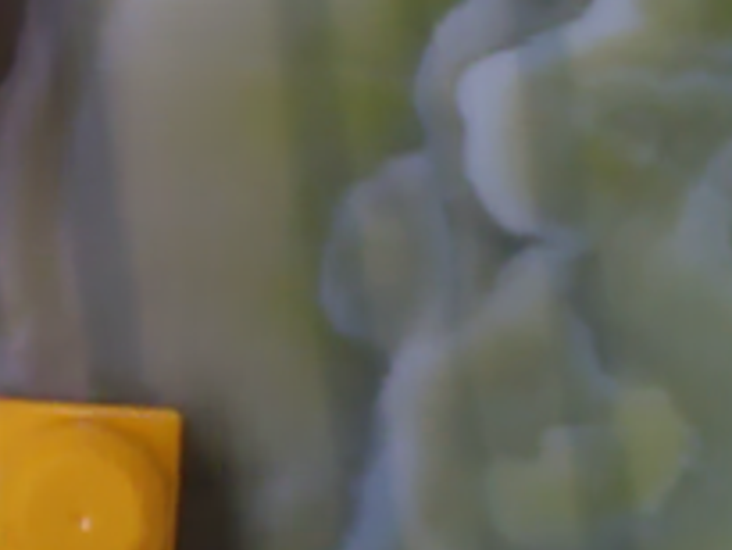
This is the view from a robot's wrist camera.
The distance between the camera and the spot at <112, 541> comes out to 22.8 centimetres.
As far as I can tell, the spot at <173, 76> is 27.4 centimetres from the camera.
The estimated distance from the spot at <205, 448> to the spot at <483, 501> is 4.8 centimetres.
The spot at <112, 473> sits 22.8 centimetres from the camera.
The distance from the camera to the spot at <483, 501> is 28.2 centimetres.
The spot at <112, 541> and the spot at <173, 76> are 8.5 centimetres apart.
